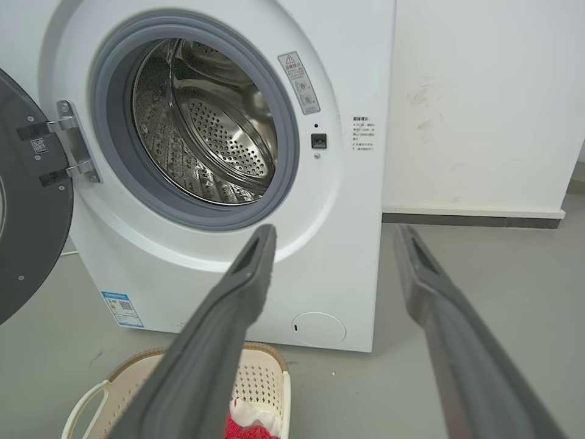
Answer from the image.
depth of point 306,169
Close to 47.4 cm.
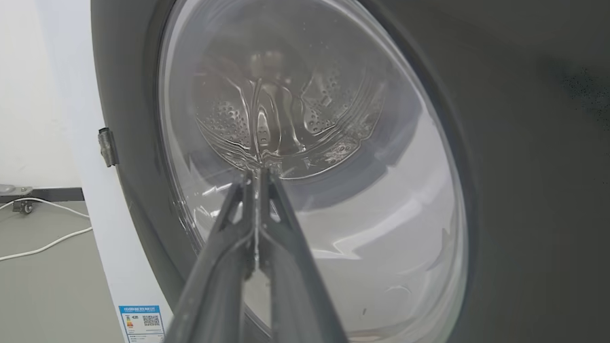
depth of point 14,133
Close to 92.5 cm.
